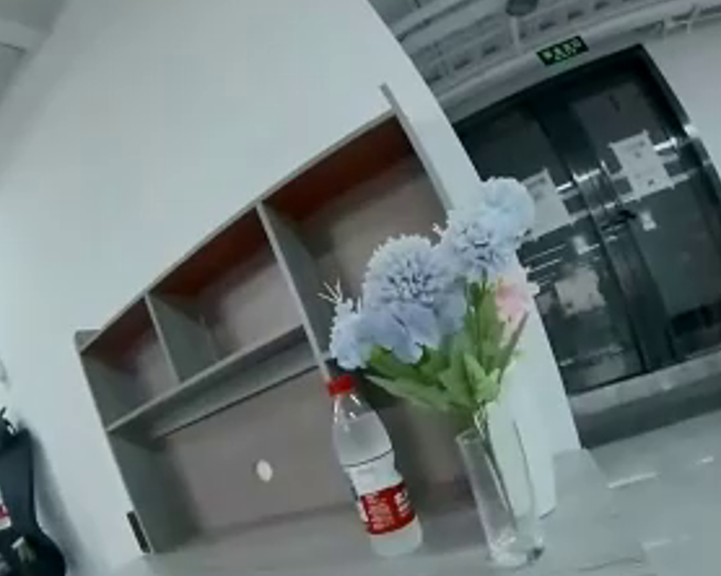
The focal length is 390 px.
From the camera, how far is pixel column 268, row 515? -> roughly 73 centimetres
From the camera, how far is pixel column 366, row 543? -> roughly 45 centimetres
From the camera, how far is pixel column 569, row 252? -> roughly 297 centimetres
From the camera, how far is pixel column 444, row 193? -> roughly 54 centimetres
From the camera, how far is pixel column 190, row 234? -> roughly 88 centimetres
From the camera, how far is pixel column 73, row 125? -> roughly 113 centimetres
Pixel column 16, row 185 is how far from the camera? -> roughly 130 centimetres
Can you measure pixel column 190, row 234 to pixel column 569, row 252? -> roughly 287 centimetres
